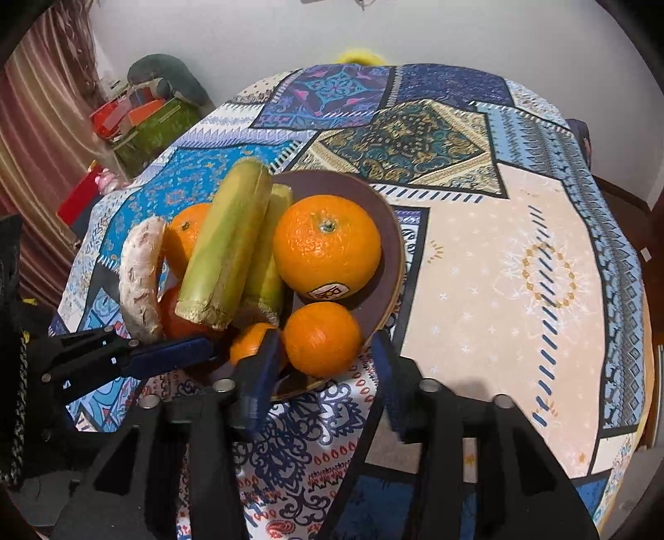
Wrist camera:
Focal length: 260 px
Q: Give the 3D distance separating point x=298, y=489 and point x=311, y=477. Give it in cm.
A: 1.1cm
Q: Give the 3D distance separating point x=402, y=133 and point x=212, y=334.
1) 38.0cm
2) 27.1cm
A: 2
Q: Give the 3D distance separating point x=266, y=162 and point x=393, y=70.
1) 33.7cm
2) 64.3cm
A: 1
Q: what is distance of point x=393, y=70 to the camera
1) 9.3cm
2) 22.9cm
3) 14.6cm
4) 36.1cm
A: 4
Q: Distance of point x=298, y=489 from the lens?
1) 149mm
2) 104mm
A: 2
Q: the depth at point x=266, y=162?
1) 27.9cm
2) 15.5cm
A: 1
